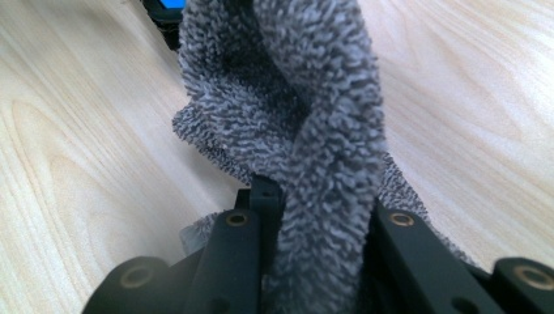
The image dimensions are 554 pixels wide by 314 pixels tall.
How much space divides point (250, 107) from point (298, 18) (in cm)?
3.3

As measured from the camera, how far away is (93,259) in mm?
122

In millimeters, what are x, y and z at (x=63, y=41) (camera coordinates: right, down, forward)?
(-121, -67, 161)

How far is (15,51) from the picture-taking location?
160 mm

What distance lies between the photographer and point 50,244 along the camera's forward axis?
125mm

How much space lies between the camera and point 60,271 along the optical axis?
0.122 meters

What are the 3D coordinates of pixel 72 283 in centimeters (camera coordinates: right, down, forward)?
(-8.7, 5.3, 12.0)

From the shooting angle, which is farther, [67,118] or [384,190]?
[67,118]

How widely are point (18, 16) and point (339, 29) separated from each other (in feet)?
0.666

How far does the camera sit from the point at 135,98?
147 mm

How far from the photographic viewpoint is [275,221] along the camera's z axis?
0.081m

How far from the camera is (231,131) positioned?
92 mm

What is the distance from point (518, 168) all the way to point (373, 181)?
10.4cm

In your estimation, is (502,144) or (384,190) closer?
(384,190)

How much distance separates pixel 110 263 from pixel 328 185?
10.7 cm

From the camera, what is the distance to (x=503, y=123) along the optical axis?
13.4 cm

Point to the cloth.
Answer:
(307,98)
